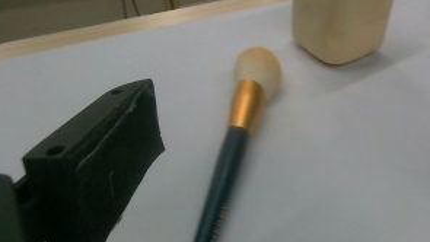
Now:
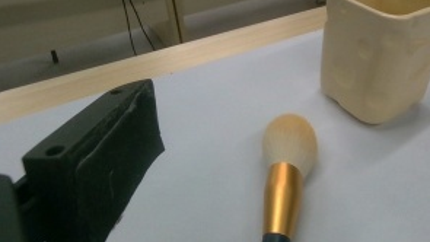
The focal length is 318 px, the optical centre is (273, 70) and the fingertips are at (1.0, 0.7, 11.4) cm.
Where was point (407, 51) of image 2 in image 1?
out of view
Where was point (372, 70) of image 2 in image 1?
[331, 11]
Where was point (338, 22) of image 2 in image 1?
out of view
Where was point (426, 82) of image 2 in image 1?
[382, 30]
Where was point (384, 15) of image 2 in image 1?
out of view
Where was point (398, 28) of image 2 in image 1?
out of view
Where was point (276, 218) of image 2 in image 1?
[240, 116]
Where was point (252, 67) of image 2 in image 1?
[233, 24]
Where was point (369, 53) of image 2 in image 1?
out of view
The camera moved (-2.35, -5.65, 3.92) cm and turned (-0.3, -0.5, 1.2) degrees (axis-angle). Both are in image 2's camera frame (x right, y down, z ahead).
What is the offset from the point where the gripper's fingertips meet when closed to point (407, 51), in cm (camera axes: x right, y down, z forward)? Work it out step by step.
Same point in image 1: out of view, so can't triangulate
Depth by eye ≈ 23.7 cm
Right of the camera = (x − centre x) × depth / focal length = (407 − 273) × 23.7 / 318 = 10.0 cm
Down from the camera = (y − centre y) × depth / focal length = (51 − 70) × 23.7 / 318 = -1.4 cm
From the fingertips = (right, down, depth) − fingertips = (10.0, -1.4, 23.7) − (1.0, 0.7, 11.4) = (9.0, -2.1, 12.3) cm
Between the fingers? no
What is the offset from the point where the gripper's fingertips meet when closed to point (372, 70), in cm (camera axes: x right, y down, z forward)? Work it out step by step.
Same point in image 1: (331, 11)
Lens distortion: small
Corrected for the turn = (331, 11) rotated by (0.3, 0.5, -1.2) degrees = (333, 8)
Parallax in y = 8 − 70 = -62 px
Pixels from centre = 8 − 70 = -62 px
Depth = (focal length × move down − pixels from centre × move ahead) / parallax = (318 × (-5.65) − (-62) × 3.92) / (-62) = (-1796.7 − (-243.04)) / (-62) = -1553.66 / (-62) = 25.1 cm
Right of the camera = (x − centre x) × depth / focal length = (372 − 273) × 25.1 / 318 = 7.8 cm
Down from the camera = (y − centre y) × depth / focal length = (70 − 70) × 25.1 / 318 = 0.0 cm
From the fingertips = (right, down, depth) − fingertips = (7.8, 0.0, 25.1) − (1.0, 0.7, 11.4) = (6.8, -0.7, 13.7) cm
Between the fingers? no
